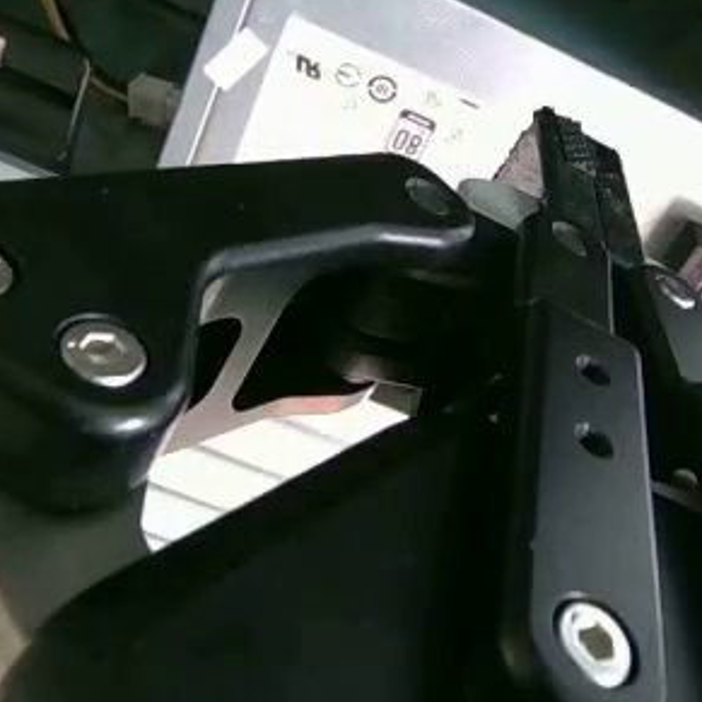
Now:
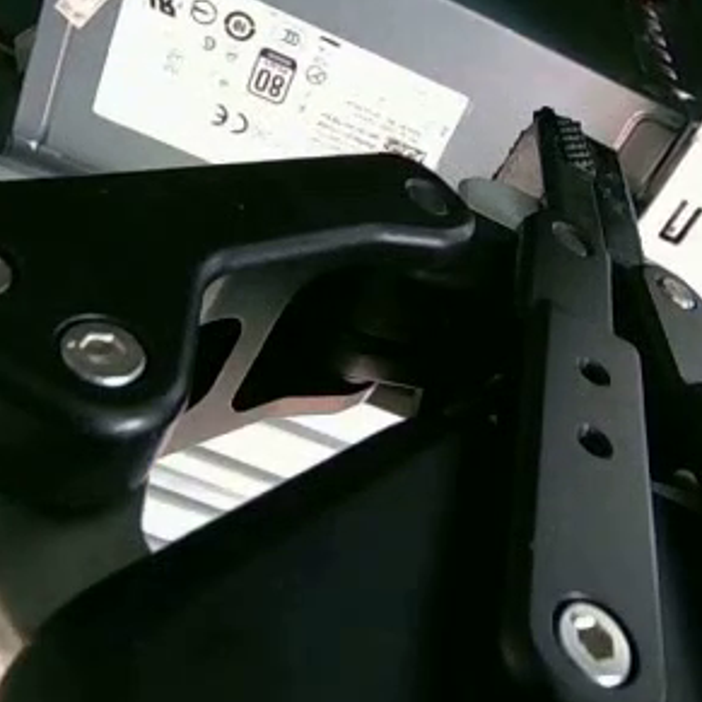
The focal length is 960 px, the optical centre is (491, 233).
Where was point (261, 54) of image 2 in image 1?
[401, 115]
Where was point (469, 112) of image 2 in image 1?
hidden
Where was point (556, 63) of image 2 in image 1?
[687, 125]
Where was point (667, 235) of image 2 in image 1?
out of view
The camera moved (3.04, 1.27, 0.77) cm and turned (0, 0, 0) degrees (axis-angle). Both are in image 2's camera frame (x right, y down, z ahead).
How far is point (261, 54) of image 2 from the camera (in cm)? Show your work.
Same point in image 1: (401, 115)
Lens distortion: small
With the camera's turn undone = (401, 115) rotated by (0, 0, 0) degrees = (401, 115)
Shift in x = 401 - 261 = 140 px
Pixels from centre = 401 - 491 = -90 px
Depth = (focal length * move right - pixels from centre * move ahead) / shift = (960 * 3.04 - (-90) * 0.77) / 140 = (2918.4 - (-69.3)) / 140 = 2987.7 / 140 = 21.3 cm
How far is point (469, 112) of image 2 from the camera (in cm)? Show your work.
Same point in image 1: hidden, so can't triangulate
Estimated depth ≈ 21.7 cm
